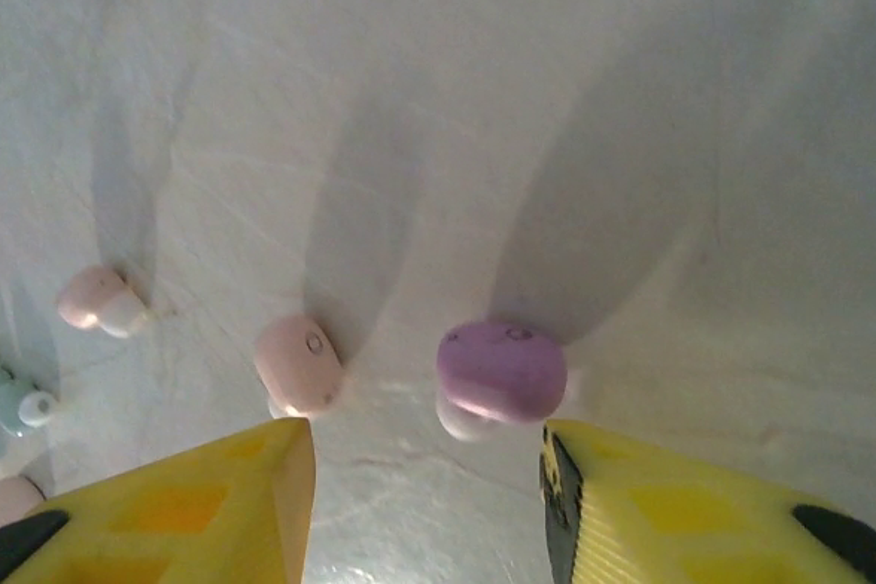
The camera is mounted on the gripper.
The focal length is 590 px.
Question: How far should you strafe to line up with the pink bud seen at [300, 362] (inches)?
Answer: Roughly 1.0 in to the left.

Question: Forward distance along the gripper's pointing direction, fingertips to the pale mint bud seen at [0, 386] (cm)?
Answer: 11.1 cm.

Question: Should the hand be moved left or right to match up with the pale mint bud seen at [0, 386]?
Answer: The answer is left.

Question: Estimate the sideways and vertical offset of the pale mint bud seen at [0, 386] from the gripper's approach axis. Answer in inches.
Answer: Go 6.6 in to the left and 3.4 in down.

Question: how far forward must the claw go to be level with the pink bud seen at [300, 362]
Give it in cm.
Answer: 2.7 cm or so.

